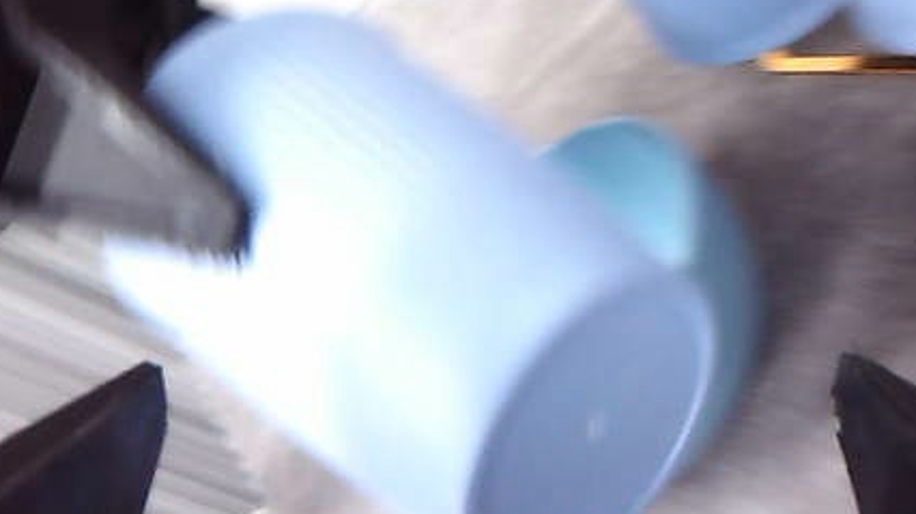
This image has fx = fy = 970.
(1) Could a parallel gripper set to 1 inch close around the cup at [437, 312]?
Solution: No
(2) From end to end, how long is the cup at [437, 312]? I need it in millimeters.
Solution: 114 millimeters
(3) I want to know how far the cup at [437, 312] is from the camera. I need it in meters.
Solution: 0.14 meters
